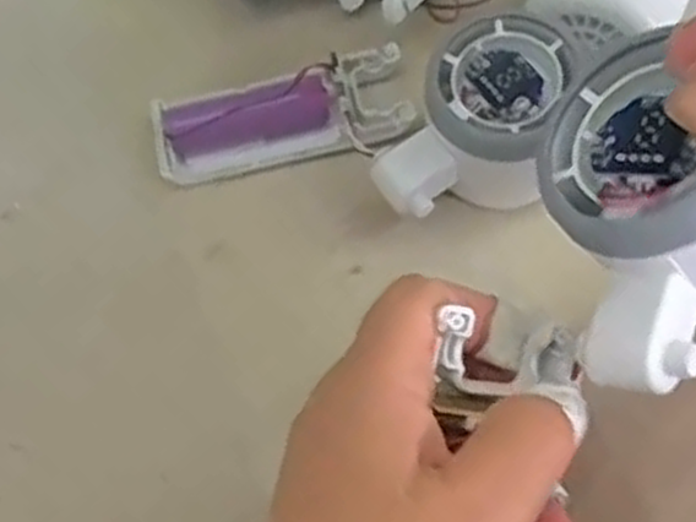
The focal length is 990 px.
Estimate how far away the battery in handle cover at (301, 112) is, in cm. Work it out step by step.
Endpoints: (156, 159), (410, 104)
Physical size ≈ 10.6 cm
Size in pixels = √((410 - 156)² + (159 - 104)²) = 260 px
Distance from the camera = focal length · physical size / size in pixels = 990 · 10.6 / 260 = 40.4 cm
